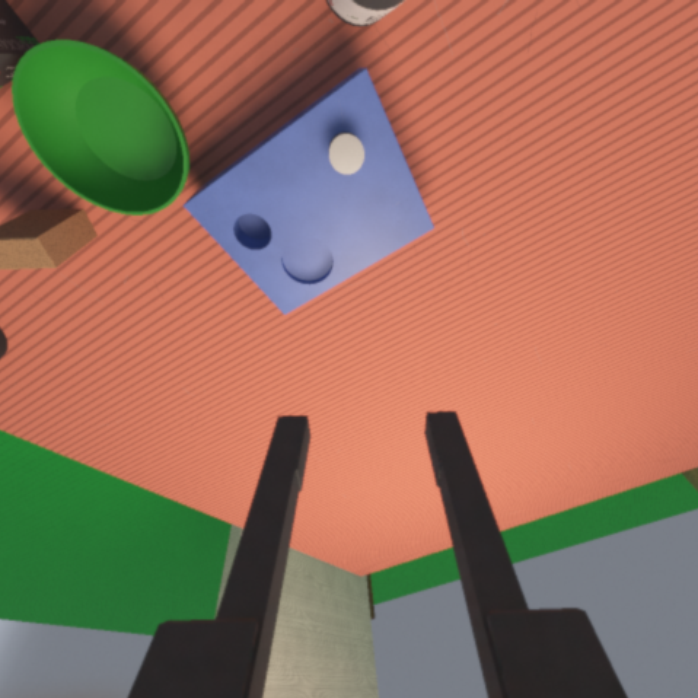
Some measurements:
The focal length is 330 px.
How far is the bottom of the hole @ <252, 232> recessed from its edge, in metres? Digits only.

0.021

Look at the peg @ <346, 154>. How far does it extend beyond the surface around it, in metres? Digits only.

0.011

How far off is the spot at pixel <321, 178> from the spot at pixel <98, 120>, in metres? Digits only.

0.150

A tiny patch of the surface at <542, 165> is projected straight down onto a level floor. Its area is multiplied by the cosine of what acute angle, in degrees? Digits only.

0

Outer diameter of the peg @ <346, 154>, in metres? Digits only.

0.022

